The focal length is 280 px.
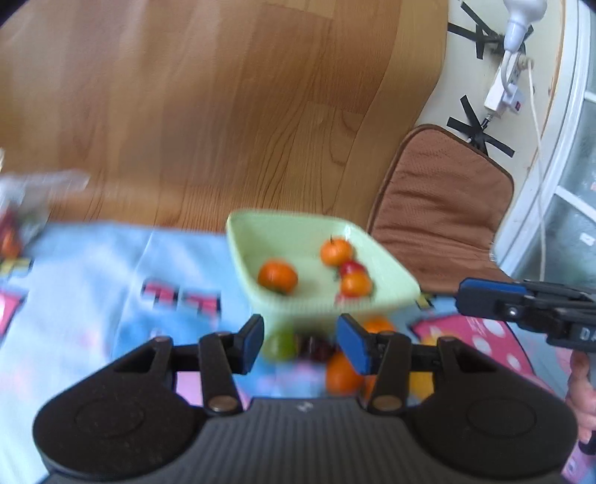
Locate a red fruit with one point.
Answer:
(352, 267)

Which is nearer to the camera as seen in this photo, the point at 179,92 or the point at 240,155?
the point at 179,92

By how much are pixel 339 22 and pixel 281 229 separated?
0.286 meters

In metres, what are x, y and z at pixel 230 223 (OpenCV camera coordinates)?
(-0.078, -0.034, 0.282)

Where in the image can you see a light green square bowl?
(387, 290)

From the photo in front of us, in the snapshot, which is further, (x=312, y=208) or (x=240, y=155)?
(x=312, y=208)

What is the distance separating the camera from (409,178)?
42.5cm

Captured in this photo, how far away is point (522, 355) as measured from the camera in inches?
11.12

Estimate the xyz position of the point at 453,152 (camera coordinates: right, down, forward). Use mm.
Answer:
(260, -182, 411)

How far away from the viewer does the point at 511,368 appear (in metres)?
0.257

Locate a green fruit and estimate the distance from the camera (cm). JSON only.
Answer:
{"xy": [279, 344], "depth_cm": 20.0}

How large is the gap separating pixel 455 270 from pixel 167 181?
1.602 ft

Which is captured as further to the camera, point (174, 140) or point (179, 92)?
point (174, 140)

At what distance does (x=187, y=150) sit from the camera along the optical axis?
33.1 centimetres

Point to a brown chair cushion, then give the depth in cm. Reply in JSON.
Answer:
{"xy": [443, 212], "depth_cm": 47.9}

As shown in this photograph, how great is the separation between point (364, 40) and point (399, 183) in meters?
0.236

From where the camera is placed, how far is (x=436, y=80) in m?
0.318

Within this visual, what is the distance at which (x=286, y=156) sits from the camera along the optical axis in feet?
1.233

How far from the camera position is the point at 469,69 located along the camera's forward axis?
34.2 centimetres

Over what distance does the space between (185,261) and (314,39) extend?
311mm

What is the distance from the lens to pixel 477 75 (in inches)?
13.75
